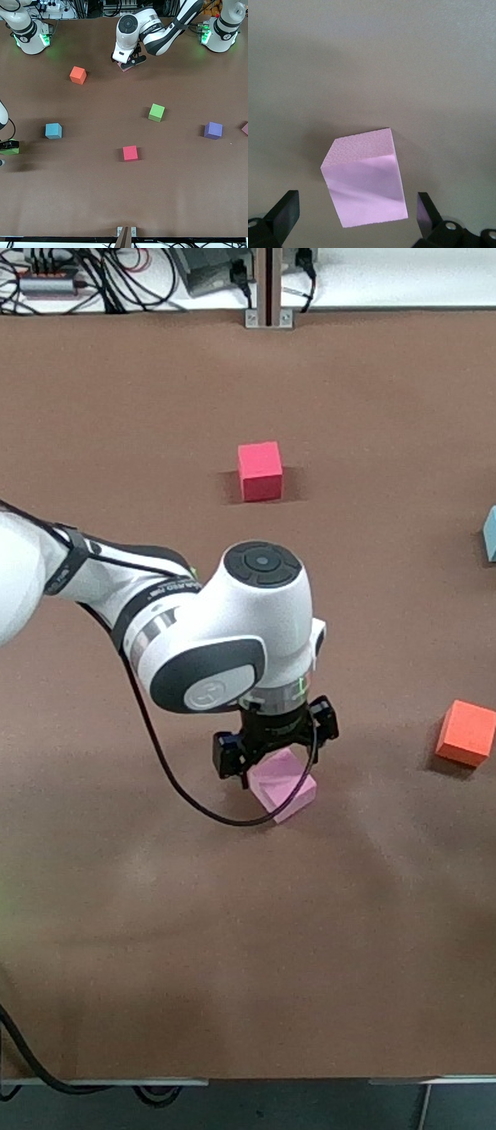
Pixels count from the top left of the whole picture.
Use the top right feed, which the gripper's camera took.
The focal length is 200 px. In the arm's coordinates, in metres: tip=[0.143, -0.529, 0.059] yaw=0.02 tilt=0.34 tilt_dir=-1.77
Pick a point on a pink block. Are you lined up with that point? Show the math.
Pink block: pixel (365, 186)
Where the gripper would land: (358, 201)
Offset right in the image ≈ 0.006 m
Offset up in the image ≈ 0.020 m
Image right, in the arm's axes = (cos(yaw), sin(yaw)) = (cos(0.02), sin(0.02)) = (1.000, 0.020)
Image up, in the arm's axes = (-sin(yaw), cos(yaw)) = (-0.020, 1.000)
Move = offset right × image right + offset up × image up = 0.006 × (1.000, 0.020) + 0.020 × (-0.020, 1.000) = (0.006, 0.020) m
Goal = tip + move = (0.143, -0.529) + (0.006, 0.020) = (0.149, -0.509) m
Length of the move = √(0.006² + 0.020²) = 0.021 m
Lined up (within 0.02 m)? 0.021 ≥ 0.02, so no
